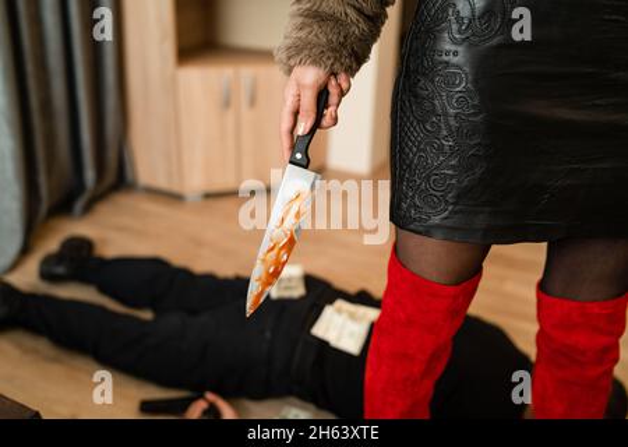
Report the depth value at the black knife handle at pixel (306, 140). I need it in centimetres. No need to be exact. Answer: 115 cm
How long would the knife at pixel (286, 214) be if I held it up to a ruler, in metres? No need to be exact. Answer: 0.29 m
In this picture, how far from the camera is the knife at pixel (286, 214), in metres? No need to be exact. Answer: 1.15 m
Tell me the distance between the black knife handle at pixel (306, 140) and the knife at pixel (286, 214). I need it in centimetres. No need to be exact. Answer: 9 cm
